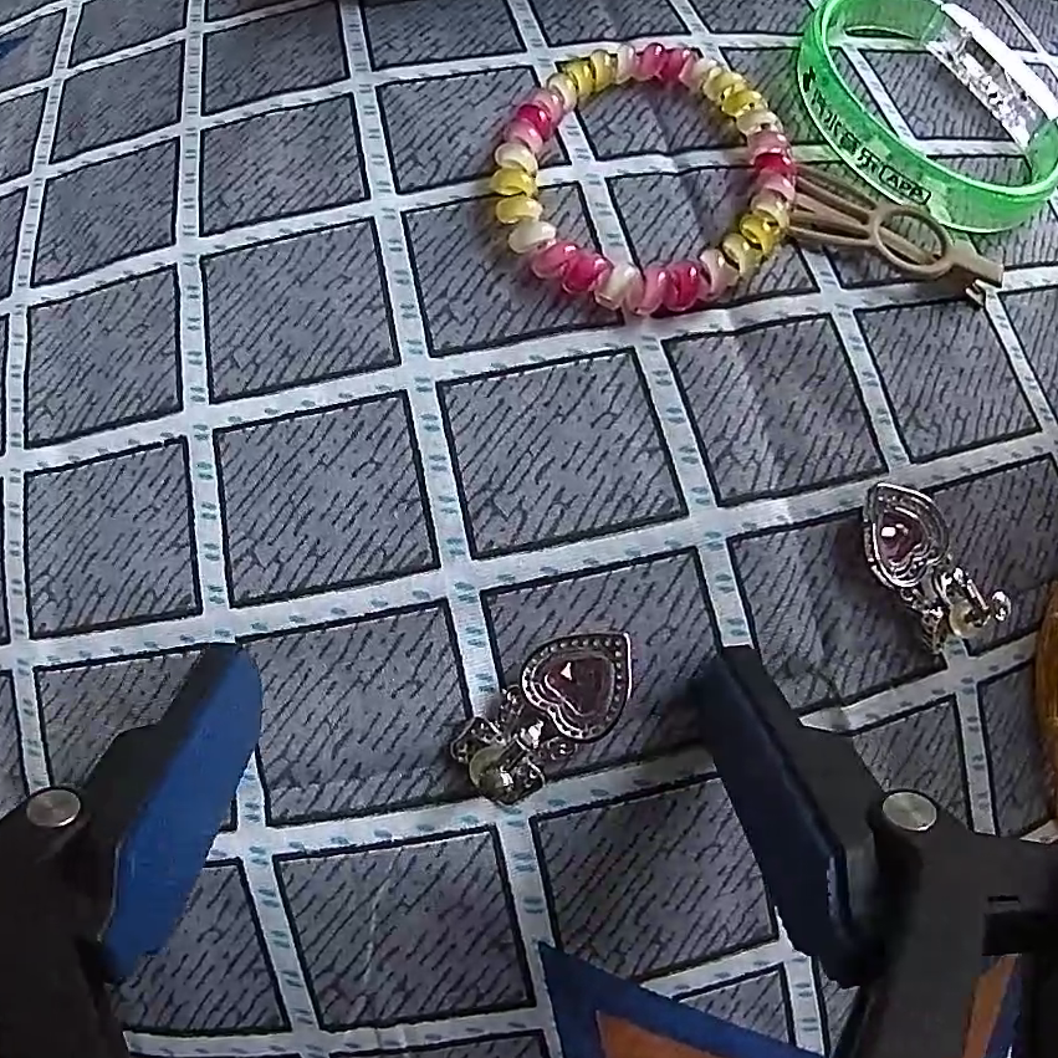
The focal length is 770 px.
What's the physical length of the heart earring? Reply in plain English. Tip to tip, the heart earring measures about 1.4 inches.
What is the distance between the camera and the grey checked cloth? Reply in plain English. The grey checked cloth has a depth from the camera of 5.4 inches.
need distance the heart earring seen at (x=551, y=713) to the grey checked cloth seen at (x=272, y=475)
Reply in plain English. As the crow flies, the heart earring to the grey checked cloth is 2.5 inches.
